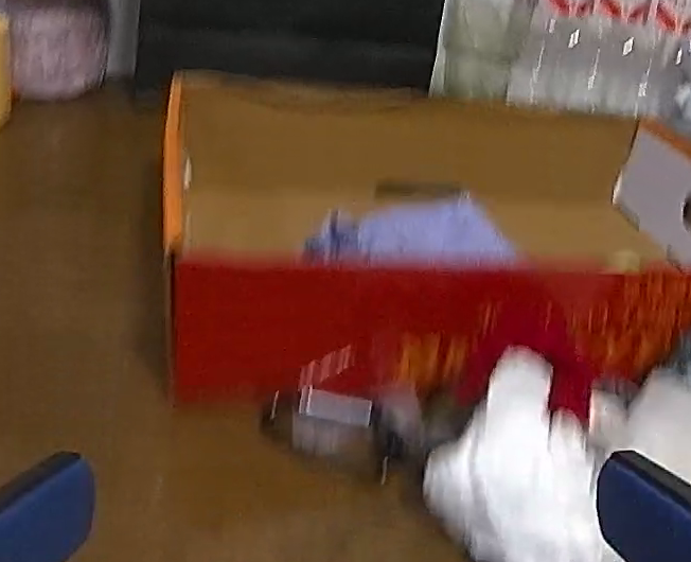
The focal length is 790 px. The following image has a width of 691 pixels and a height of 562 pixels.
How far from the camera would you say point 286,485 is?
28.0cm

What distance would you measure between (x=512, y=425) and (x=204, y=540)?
0.360 feet

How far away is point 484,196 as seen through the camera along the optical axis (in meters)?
0.54

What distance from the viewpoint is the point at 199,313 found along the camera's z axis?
0.919ft

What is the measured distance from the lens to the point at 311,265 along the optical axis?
0.917 feet

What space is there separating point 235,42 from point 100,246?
11.03 inches

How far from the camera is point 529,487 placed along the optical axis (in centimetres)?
24.5

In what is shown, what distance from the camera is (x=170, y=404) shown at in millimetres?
312

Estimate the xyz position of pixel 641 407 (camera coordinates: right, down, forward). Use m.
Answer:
(0.111, 0.048, 0.280)

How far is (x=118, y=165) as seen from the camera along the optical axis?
0.52 meters

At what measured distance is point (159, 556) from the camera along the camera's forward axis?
243 mm

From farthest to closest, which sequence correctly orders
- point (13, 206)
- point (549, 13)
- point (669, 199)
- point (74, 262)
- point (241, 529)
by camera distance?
point (549, 13) > point (669, 199) > point (13, 206) > point (74, 262) > point (241, 529)

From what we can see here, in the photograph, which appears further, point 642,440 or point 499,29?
point 499,29

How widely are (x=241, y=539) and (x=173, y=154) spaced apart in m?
0.18

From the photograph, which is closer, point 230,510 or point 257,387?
point 230,510

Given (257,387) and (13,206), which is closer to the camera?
(257,387)

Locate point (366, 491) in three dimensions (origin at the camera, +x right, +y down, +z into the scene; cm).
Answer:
(0.7, 7.7, 28.2)

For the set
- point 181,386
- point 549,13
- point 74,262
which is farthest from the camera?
point 549,13

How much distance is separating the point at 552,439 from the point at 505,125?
307mm

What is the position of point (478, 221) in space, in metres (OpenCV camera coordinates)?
(0.076, -0.034, 0.448)

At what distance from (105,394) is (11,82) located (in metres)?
0.37

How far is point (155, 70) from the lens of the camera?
0.63m

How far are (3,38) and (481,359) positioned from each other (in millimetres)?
441
